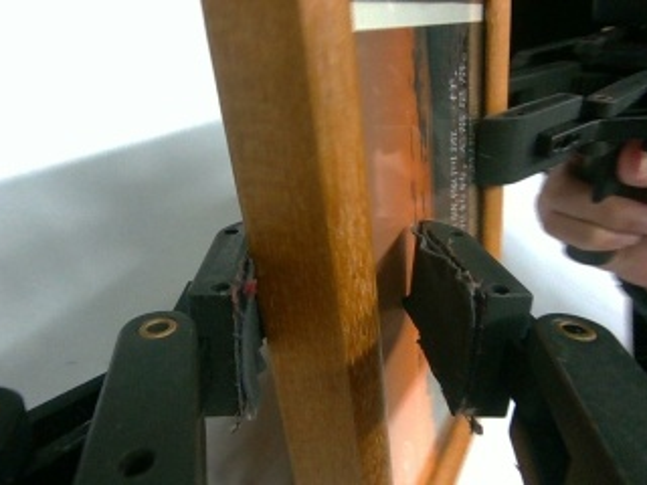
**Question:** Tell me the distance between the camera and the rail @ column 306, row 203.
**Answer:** Around 7.3 cm

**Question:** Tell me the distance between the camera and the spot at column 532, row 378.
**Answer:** Around 7.2 cm

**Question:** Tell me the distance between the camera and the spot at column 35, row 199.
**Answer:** Around 15.1 cm

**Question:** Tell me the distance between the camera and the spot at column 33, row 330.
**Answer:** Around 12.6 cm

